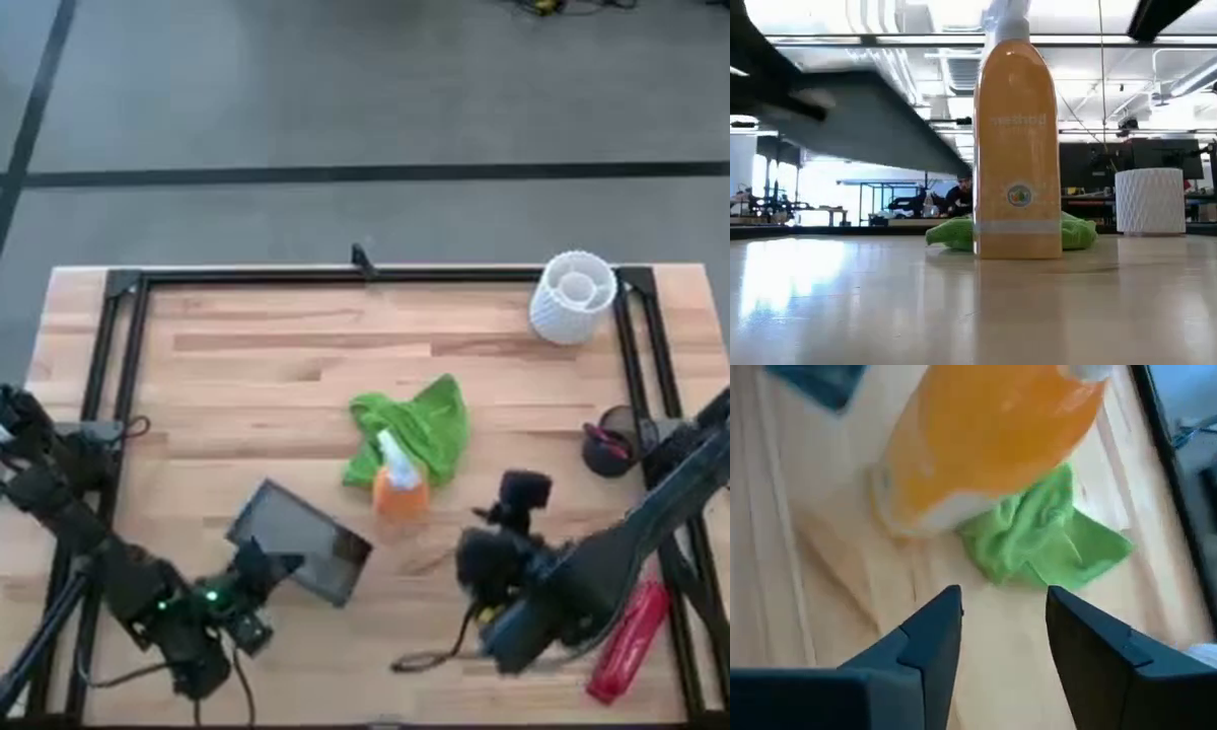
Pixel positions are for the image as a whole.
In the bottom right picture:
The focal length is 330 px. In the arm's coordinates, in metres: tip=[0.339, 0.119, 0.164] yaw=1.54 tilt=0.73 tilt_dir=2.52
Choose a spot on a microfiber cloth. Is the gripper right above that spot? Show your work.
Microfiber cloth: at (1044, 539)
Going straight down, the gripper lands at: (894, 616)
Offset right in the picture ≈ 0.130 m
Offset up in the picture ≈ 0.072 m
Picture right, in the arm's axes = (cos(yaw), sin(yaw)) = (cos(1.54), sin(1.54)) = (0.031, 1.000)
Picture up, in the arm's axes = (-sin(yaw), cos(yaw)) = (-1.000, 0.031)
Move = offset right × picture right + offset up × picture up = 0.130 × (0.031, 1.000) + 0.072 × (-1.000, 0.031) = (-0.068, 0.132) m
New position = tip + move = (0.339, 0.119) + (-0.068, 0.132) = (0.271, 0.251) m
Distance to move = √((-0.068)² + 0.132²) = 0.148 m
Lined up (within 0.02 m)? 0.148 ≥ 0.02, so no
